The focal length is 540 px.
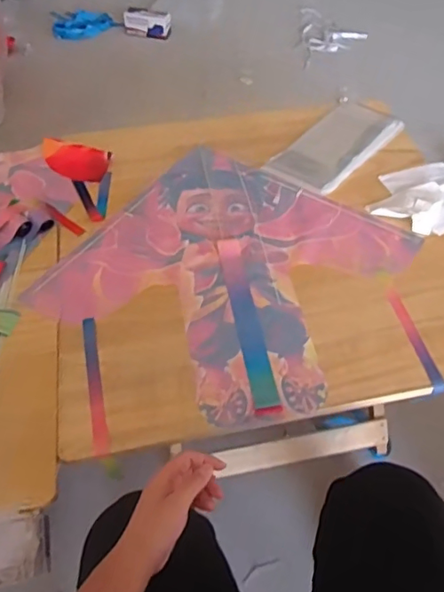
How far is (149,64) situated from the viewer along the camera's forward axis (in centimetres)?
233.7

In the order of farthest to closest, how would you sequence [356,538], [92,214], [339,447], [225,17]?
[225,17] > [339,447] > [92,214] > [356,538]

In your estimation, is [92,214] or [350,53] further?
[350,53]

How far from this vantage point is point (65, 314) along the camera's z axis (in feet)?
2.955

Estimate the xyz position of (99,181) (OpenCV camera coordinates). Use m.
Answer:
(-0.250, -0.234, 1.097)

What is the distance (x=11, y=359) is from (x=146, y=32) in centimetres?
203.2

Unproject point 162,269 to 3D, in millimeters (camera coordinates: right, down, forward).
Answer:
(-104, -48, 960)

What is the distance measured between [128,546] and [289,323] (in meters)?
0.419

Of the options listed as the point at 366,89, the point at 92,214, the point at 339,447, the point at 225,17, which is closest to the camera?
the point at 92,214

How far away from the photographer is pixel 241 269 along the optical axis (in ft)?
3.131

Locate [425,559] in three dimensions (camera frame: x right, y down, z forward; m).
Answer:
(0.236, 0.304, 0.641)

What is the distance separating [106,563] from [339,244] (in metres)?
0.649

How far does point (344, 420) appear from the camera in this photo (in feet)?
4.118

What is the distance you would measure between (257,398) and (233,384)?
1.66 inches

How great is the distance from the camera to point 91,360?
0.851 m

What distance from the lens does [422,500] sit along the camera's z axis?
684mm

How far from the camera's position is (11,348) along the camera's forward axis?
859mm

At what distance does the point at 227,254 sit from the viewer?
97.9 centimetres

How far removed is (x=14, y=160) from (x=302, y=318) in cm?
69.9

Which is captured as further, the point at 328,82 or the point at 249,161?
the point at 328,82

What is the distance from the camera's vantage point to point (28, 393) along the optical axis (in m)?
0.806

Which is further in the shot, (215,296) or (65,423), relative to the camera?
(215,296)

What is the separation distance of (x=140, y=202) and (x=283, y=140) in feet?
1.240
